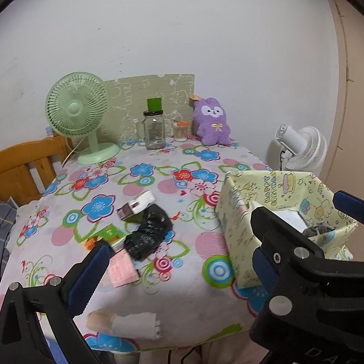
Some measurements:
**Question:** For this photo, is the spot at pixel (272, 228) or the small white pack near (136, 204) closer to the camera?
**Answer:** spot at pixel (272, 228)

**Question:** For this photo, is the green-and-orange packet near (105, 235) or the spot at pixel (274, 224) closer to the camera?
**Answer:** spot at pixel (274, 224)

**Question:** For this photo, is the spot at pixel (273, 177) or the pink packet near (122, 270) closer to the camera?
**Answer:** pink packet near (122, 270)

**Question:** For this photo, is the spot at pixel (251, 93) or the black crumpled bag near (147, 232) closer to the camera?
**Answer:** black crumpled bag near (147, 232)

